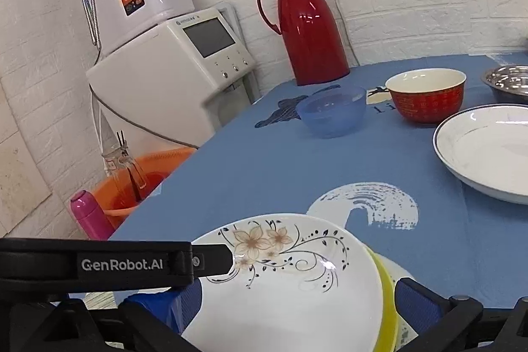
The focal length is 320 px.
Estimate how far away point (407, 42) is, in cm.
69.9
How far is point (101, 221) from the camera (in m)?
0.598
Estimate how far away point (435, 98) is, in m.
0.330
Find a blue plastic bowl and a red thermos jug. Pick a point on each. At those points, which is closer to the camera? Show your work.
Blue plastic bowl: pixel (335, 112), depth ~ 38.9 cm
Red thermos jug: pixel (309, 31), depth ~ 66.3 cm
Comparison: 38.9 < 66.3
Answer: blue plastic bowl
